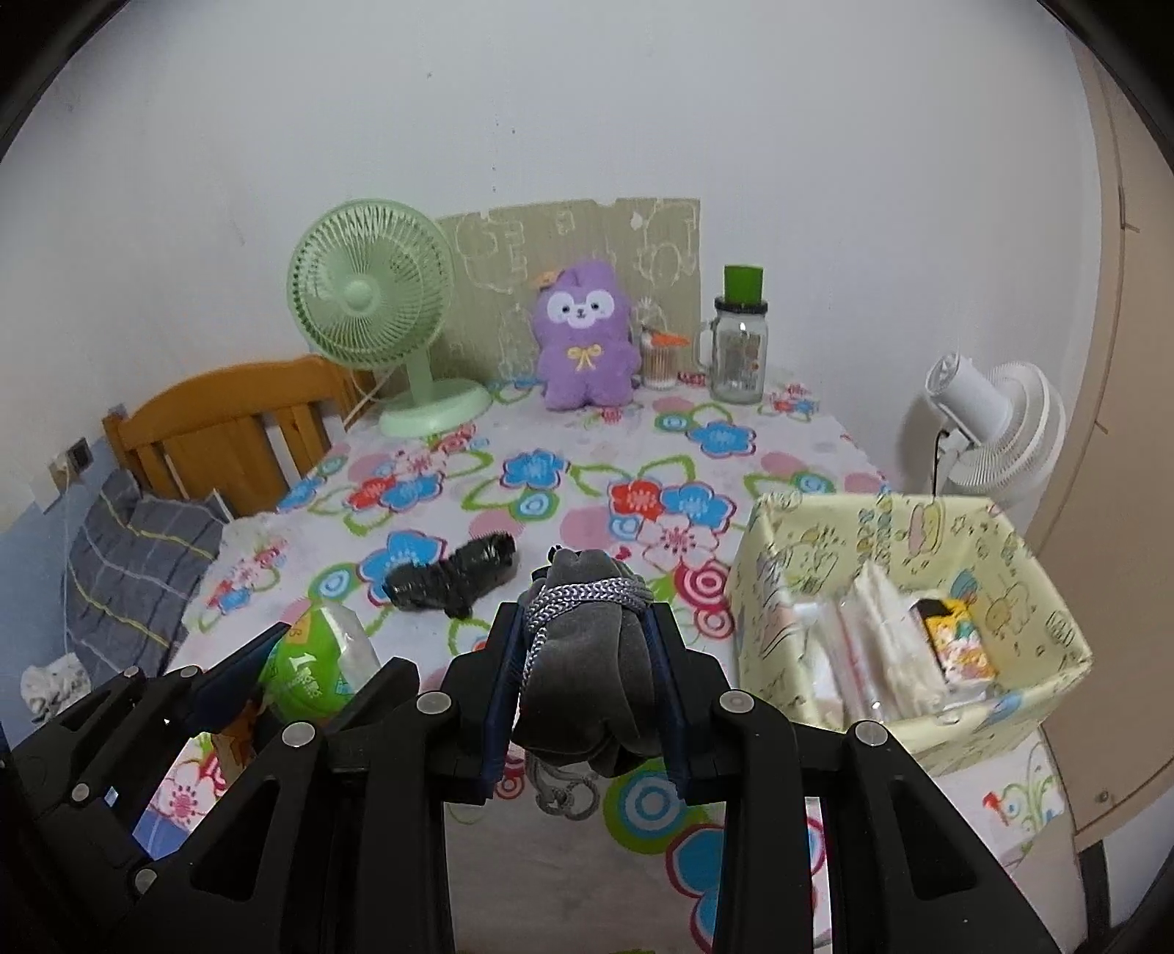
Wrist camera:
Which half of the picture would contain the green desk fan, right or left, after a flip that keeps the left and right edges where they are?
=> left
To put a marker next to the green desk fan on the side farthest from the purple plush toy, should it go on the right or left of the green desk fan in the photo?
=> left
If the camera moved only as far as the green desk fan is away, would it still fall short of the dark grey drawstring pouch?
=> no
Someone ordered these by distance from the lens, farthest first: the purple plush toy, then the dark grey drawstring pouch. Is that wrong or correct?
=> correct
